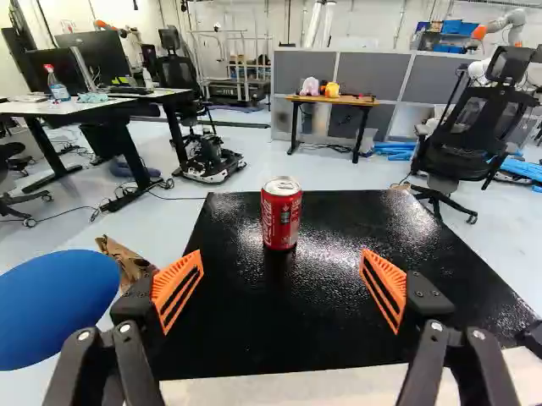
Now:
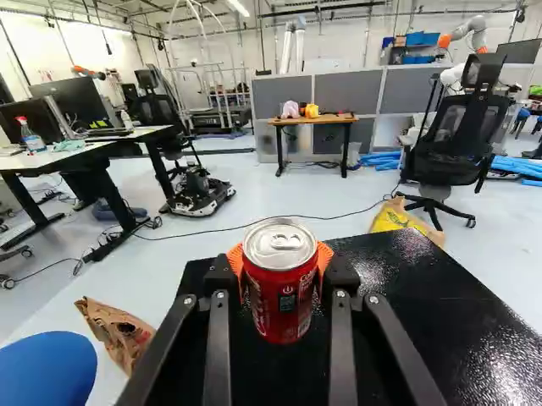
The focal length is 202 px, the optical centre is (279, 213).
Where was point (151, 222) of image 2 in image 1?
[163, 183]
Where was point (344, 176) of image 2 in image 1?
[355, 162]
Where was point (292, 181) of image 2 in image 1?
[303, 161]
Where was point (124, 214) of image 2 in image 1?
[140, 171]
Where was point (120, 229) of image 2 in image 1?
[136, 185]
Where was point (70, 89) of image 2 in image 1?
[96, 41]
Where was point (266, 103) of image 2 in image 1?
[286, 77]
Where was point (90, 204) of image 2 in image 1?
[106, 160]
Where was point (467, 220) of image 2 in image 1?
[469, 216]
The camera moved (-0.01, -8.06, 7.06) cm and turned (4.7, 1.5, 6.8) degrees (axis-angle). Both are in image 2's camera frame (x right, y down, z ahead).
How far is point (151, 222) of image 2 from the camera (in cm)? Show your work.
Same point in image 1: (163, 183)
Lens distortion: small
Without the rotation = (163, 183) rotated by (-4.7, -1.5, -6.8) degrees = (155, 214)
Disparity in y = 214 − 222 = -8 px, too small to triangulate
Depth by eye ≈ 191.0 cm
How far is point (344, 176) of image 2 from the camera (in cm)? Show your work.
Same point in image 1: (355, 162)
Lens distortion: small
Without the rotation = (355, 162) rotated by (-4.7, -1.5, -6.8) degrees = (342, 172)
Disparity in y = 172 − 176 = -4 px, too small to triangulate
Depth by eye ≈ 265.2 cm
